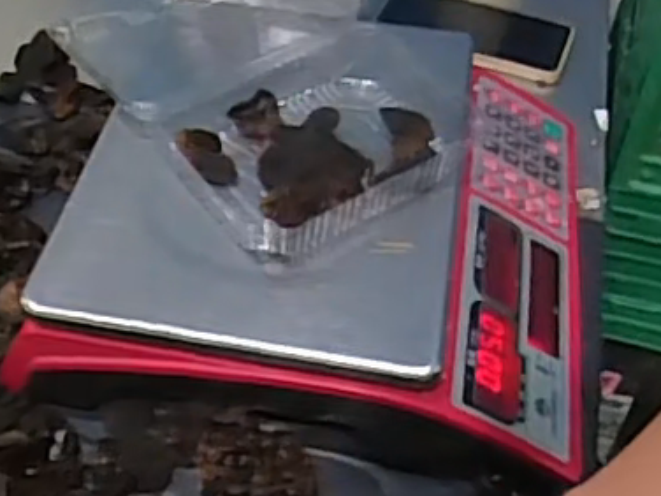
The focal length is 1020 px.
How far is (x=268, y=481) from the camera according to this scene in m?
0.576

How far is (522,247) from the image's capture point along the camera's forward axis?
0.640 metres

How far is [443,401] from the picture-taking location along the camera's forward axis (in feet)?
1.747

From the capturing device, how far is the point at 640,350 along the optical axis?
98.2 cm

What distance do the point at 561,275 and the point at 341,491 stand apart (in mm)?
193

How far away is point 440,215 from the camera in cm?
58.7

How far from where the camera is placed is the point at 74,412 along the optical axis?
0.606 m

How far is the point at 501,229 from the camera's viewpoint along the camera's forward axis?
638mm

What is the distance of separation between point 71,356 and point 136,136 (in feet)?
0.458

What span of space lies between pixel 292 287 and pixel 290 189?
0.180ft

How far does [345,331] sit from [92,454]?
176mm

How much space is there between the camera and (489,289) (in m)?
0.601

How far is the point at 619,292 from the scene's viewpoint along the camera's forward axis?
0.930 metres

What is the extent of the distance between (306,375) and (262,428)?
78 mm

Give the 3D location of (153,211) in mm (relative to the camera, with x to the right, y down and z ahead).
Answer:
(-100, -21, 577)

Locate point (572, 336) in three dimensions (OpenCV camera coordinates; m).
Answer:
(0.143, 0.052, 0.614)

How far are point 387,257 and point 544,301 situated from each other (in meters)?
0.118

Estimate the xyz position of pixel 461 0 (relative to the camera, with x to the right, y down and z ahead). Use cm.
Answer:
(11.8, -22.2, 89.8)
